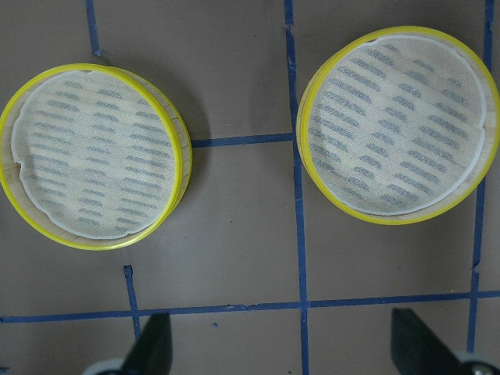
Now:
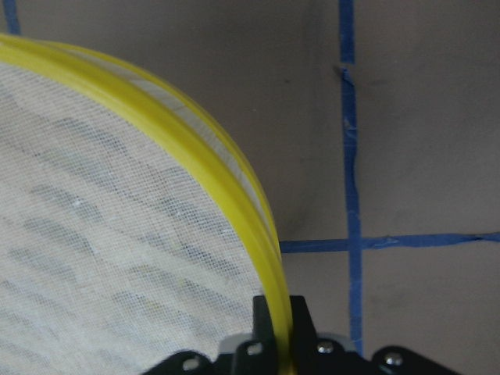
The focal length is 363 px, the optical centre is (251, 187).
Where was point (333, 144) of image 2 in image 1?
[282, 74]
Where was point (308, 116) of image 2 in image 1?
[267, 57]
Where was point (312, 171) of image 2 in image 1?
[270, 90]
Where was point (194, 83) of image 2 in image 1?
[199, 37]
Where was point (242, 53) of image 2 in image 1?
[228, 18]
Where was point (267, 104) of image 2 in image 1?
[243, 49]
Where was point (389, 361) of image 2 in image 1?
on the gripper
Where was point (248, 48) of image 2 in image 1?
[231, 16]
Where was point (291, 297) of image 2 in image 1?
on the gripper
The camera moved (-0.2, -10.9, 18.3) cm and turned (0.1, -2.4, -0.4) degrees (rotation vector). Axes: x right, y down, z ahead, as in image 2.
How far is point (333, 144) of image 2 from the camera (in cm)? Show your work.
Same point in image 1: (282, 74)
Lens distortion: small
Corrected for the turn = (282, 74) rotated by (-0.1, 2.4, 0.4) degrees = (298, 74)
Shift in y = 74 − 144 = -70 px
Pixels from centre = 74 − 187 = -113 px
Depth = (focal length × move down − pixels from centre × move ahead) ÷ shift = (363 × (-10.9) − (-113) × 18.3) ÷ (-70) = (-3956.7 − (-2067.9)) ÷ (-70) = -1888.8 ÷ (-70) = 27.0 cm
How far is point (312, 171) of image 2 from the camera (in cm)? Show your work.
Same point in image 1: (270, 90)
Lens distortion: small
Corrected for the turn = (270, 90) rotated by (-0.1, 2.4, 0.4) degrees = (286, 91)
Shift in y = 91 − 171 = -80 px
Pixels from centre = 91 − 187 = -96 px
Depth = (focal length × move down − pixels from centre × move ahead) ÷ shift = (363 × (-10.9) − (-96) × 18.3) ÷ (-80) = (-3956.7 − (-1756.8)) ÷ (-80) = -2199.9 ÷ (-80) = 27.5 cm
